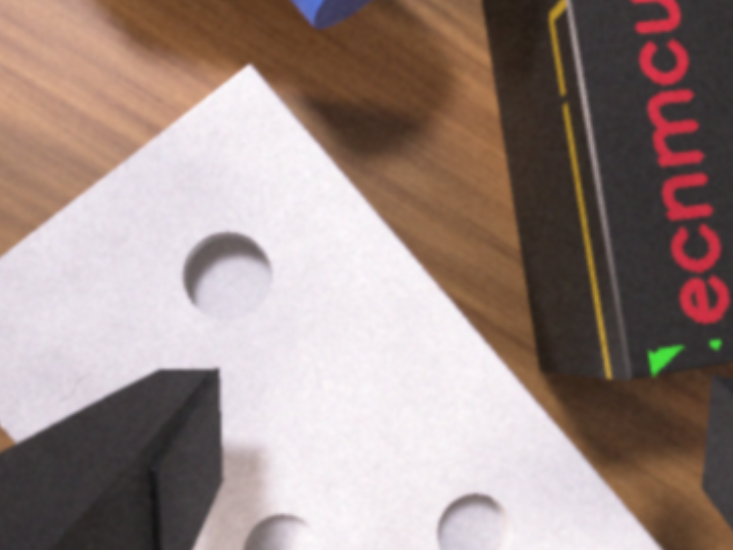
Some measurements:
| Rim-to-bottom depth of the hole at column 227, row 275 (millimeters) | 8 |
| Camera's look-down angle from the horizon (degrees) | 81 |
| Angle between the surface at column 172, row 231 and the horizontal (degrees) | 0 |
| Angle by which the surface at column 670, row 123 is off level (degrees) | 0 |
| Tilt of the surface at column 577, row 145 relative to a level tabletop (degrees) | 90 |
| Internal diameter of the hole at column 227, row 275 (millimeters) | 16 |
